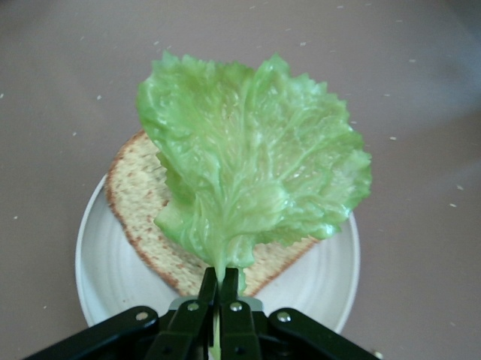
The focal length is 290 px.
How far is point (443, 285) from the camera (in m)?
0.255
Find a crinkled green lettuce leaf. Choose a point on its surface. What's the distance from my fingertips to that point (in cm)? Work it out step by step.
Where the fingertips would meet: at (223, 286), depth ≈ 16.4 cm
Crinkled green lettuce leaf: at (263, 157), depth ≈ 13.9 cm
Forward = object depth - fingertip depth = 13.9 - 16.4 = -2.5 cm
Right of the fingertips ≈ 2.1 cm
Down from the fingertips ≈ -7.1 cm
Straight-line distance = √(forward² + right² + down²) = √((-2.5)² + 2.1² + (-7.1)²) = 7.8 cm
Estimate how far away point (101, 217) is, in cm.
20.1
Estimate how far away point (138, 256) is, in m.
0.206
